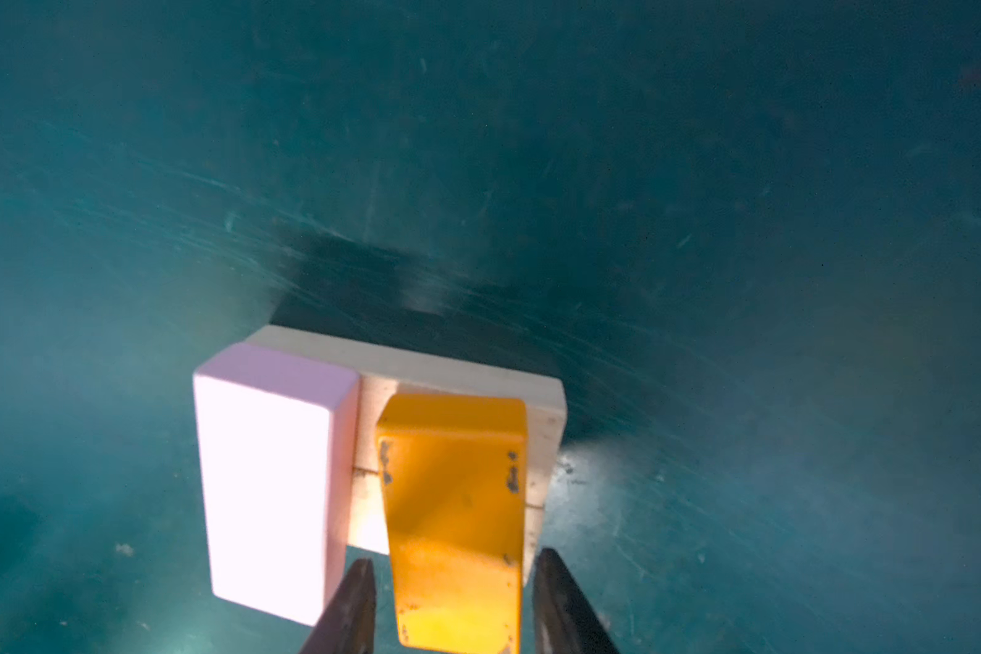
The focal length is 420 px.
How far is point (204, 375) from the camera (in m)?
0.08
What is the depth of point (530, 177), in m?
0.08
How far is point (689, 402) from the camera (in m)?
0.09
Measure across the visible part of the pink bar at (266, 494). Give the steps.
Actual size ≈ 5.7 cm
Edge pixels: (258, 609), (278, 351)
Size in pixels = √((278 − 258)² + (609 − 351)²) = 259 px
